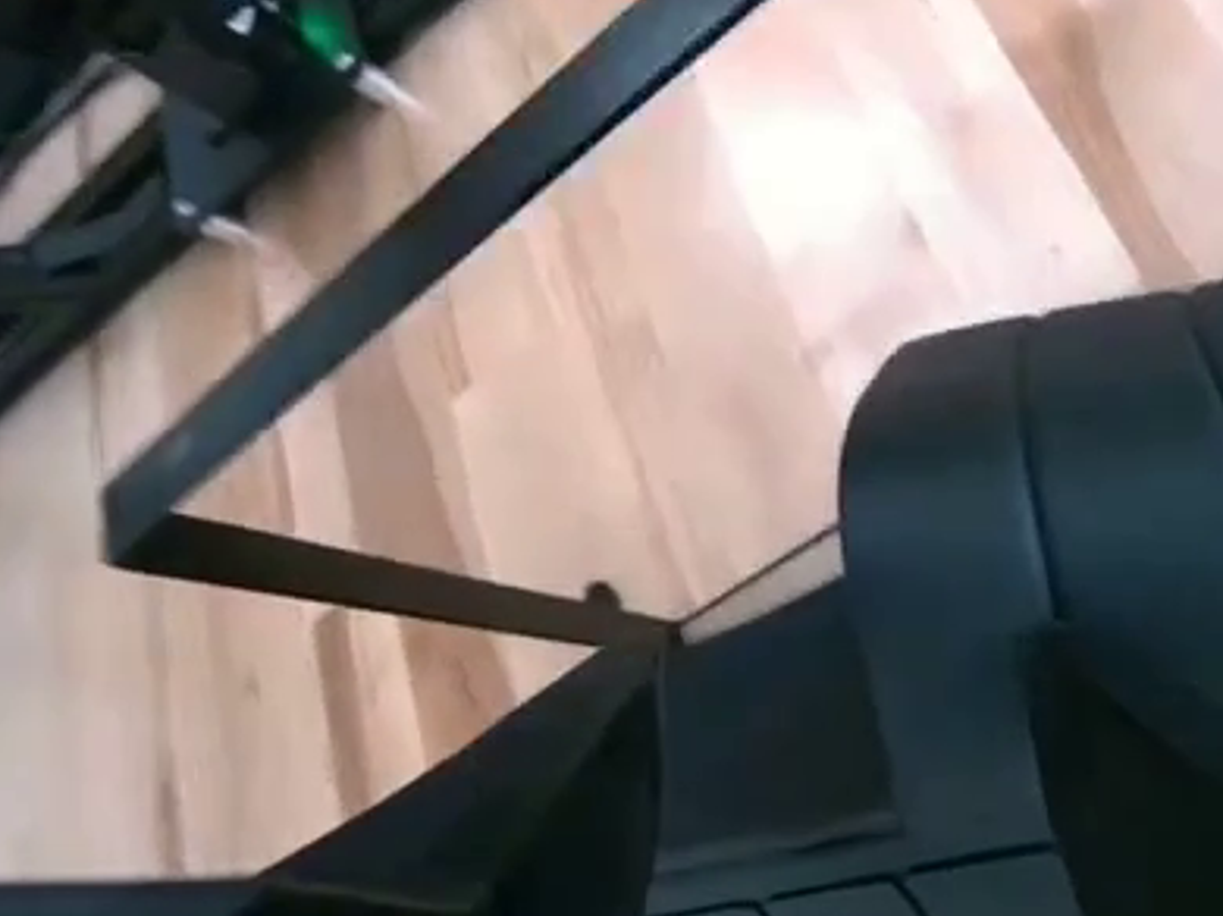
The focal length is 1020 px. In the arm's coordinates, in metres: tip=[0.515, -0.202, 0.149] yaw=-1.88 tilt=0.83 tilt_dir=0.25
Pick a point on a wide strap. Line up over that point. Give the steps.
Wide strap: at (1001, 710)
Spot straight below the gripper: (885, 673)
Error right in the image: about 0.012 m
Error up in the image: about -0.005 m
Image right, in the arm's axes = (cos(yaw), sin(yaw)) = (cos(-1.88), sin(-1.88)) = (-0.304, -0.953)
Image up, in the arm's axes = (-sin(yaw), cos(yaw)) = (0.953, -0.304)
Move = error right * image right + error up * image up = 0.012 * (-0.304, -0.953) + (-0.005) * (0.953, -0.304) = (-0.008, -0.010) m
Target = tip + move = (0.515, -0.202) + (-0.008, -0.010) = (0.507, -0.212) m
Distance to move = sqrt((-0.008)^2 + (-0.010)^2) = 0.013 m
Lined up already (within 0.02 m)? 0.013 < 0.02, so yes
